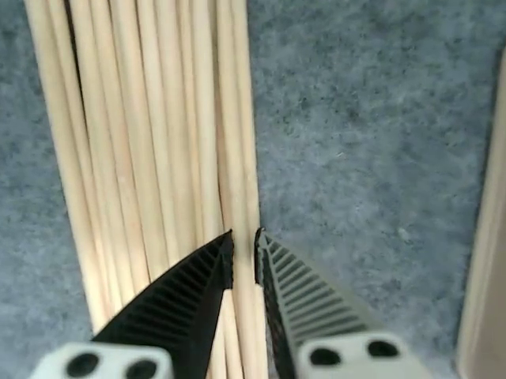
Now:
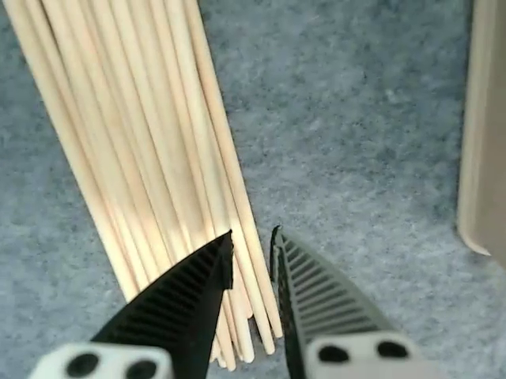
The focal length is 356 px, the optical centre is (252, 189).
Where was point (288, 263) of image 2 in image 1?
on the gripper
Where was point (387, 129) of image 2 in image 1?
[396, 261]
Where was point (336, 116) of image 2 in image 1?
[348, 242]
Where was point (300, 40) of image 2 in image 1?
[321, 171]
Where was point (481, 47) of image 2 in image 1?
[491, 202]
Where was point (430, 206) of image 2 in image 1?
[430, 339]
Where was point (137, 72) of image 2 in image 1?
[162, 182]
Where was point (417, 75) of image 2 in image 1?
[428, 216]
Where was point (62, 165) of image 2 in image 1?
[66, 252]
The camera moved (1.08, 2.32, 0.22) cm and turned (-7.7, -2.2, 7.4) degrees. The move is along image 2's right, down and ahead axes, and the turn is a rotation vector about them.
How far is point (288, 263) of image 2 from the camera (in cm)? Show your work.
Match in image 1: it moves with the camera, so can't triangulate
Depth by eye ≈ 10.7 cm
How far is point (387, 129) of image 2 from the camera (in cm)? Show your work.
Match in image 1: (396, 261)
Lens distortion: small
With the camera's turn undone = (396, 261) rotated by (7.7, 2.2, -7.4) degrees = (415, 193)
Parallax in y = 193 − 129 = 64 px
Pixels from centre = 193 − 189 = 4 px
Depth = (focal length × move down − pixels from centre × move ahead) ÷ parallax = (356 × 2.32 − 4 × 0.22) ÷ 64 = (825.92 − 0.88) ÷ 64 = 825.04 ÷ 64 = 12.9 cm
